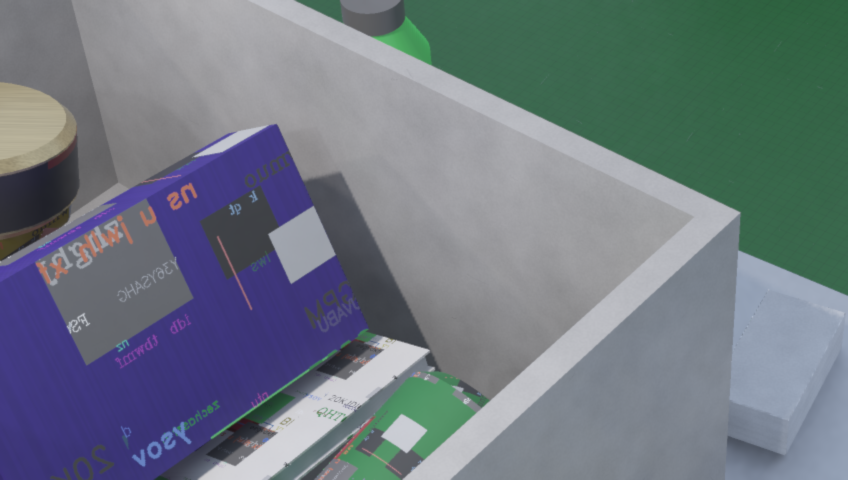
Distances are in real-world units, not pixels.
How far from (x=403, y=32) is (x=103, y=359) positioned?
0.832 feet

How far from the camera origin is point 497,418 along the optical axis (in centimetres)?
53.2

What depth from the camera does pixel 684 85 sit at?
2.136 meters

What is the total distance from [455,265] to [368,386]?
2.47 inches

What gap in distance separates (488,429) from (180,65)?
0.317 metres

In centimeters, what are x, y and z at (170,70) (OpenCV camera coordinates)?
(-11.6, -7.8, 79.2)

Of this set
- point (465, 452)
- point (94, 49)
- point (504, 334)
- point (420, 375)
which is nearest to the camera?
point (465, 452)

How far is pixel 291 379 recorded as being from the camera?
693 mm

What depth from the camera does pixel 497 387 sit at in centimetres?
74.7

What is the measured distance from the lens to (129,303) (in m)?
0.649

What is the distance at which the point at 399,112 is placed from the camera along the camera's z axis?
0.682 meters

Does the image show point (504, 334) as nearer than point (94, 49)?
Yes

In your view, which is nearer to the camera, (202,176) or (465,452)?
(465,452)

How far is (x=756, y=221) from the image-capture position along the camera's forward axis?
1941 millimetres

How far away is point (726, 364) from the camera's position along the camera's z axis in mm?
639

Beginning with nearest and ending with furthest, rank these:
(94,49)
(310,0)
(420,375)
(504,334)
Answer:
(420,375) → (504,334) → (94,49) → (310,0)

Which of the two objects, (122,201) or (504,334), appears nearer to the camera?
(122,201)

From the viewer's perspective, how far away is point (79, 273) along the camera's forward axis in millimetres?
637

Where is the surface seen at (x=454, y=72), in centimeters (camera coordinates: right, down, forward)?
(3.9, -21.3, 219.3)

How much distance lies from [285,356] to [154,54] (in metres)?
0.180

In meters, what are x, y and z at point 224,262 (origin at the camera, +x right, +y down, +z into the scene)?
(-0.078, 0.009, 0.677)

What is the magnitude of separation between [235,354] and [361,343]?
70 millimetres

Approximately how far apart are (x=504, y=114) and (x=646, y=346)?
113 millimetres
